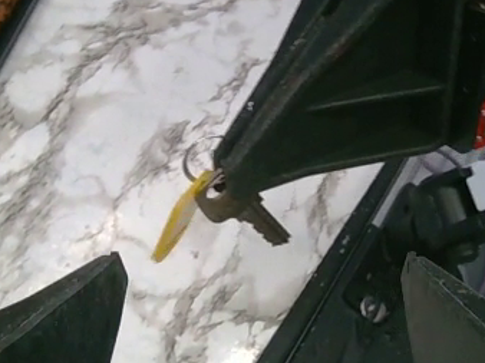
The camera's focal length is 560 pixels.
Input: Forward distance along the gripper's axis, fingertips to the yellow-orange tag at (182, 214)?
Output: 1.6 in
Input: I need to line up with the key at (214, 201). How far sideways?
Output: 0.7 in left
Input: left/right distance from the fingertips to the yellow-orange tag at (182, 214)
Output: 1.2 in left
Input: Tool tip moves 0.8 in along its heading. Still short of the key at (214, 201) afterwards?
Output: Yes
